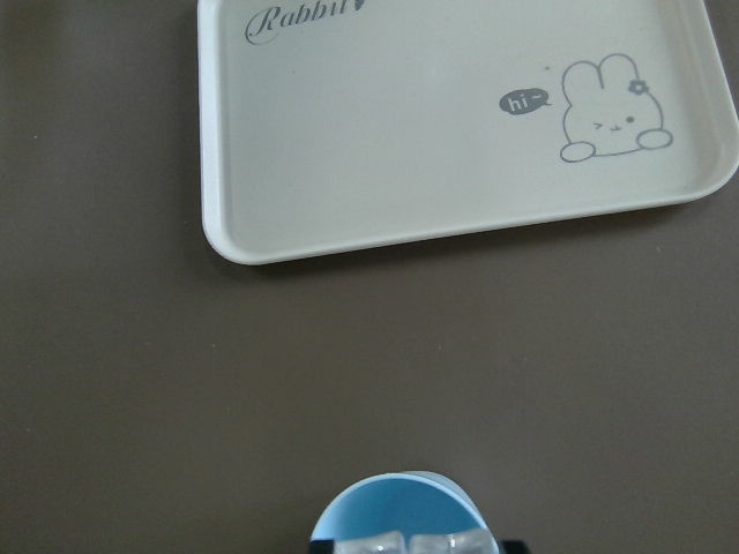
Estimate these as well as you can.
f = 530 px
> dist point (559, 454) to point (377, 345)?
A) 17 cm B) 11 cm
B)
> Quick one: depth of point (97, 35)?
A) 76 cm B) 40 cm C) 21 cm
B)
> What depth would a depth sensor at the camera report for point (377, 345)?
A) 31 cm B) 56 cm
A)
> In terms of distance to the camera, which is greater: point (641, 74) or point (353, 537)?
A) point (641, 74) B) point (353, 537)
A)
